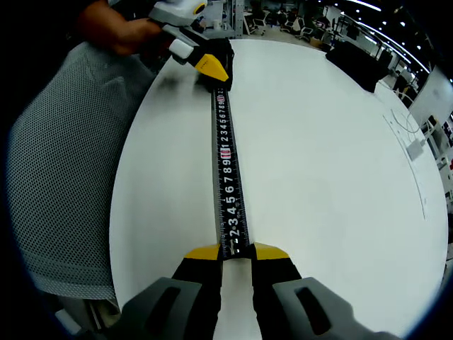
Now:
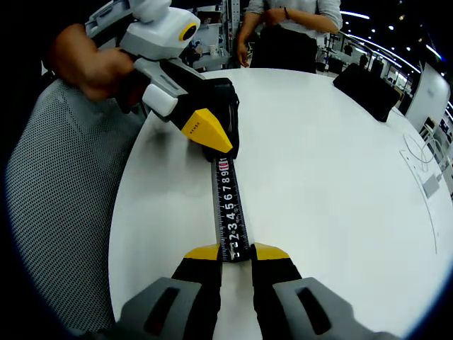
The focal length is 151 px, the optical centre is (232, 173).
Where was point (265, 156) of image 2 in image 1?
[253, 93]
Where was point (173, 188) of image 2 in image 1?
[182, 111]
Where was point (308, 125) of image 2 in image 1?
[293, 79]
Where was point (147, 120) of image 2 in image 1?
[160, 72]
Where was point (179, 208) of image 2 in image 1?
[185, 121]
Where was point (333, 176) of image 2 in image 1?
[308, 110]
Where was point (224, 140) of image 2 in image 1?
[223, 72]
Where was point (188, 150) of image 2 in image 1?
[194, 92]
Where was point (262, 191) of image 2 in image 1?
[249, 111]
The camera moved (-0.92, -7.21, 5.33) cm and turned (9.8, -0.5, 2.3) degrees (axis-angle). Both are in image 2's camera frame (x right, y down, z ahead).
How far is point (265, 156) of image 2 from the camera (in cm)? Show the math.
In image 1: (253, 93)
Lens distortion: too large to triangulate
Depth ≈ 18.4 cm
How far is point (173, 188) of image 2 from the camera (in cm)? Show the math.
In image 1: (182, 111)
Lens distortion: too large to triangulate
Depth ≈ 16.4 cm
